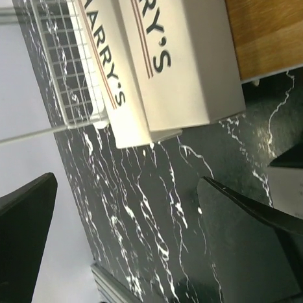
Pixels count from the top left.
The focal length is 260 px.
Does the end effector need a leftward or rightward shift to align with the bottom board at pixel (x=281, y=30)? right
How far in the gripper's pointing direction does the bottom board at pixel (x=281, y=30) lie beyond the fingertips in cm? 3.9cm
